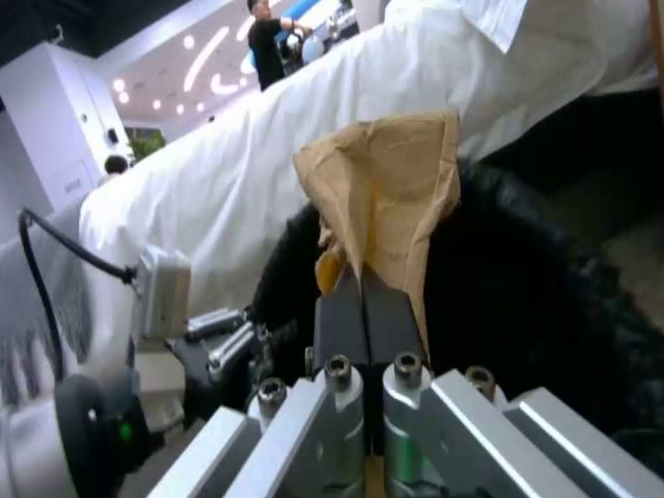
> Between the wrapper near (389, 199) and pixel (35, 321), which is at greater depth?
Pixel (35, 321).
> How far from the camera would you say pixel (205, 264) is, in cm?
About 60.8 cm.
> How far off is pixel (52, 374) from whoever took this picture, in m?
About 0.623 m.
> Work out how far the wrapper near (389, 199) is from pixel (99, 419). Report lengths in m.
About 0.205 m.
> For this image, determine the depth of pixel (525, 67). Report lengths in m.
About 0.560 m.
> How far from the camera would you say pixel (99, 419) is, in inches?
About 8.4 in.
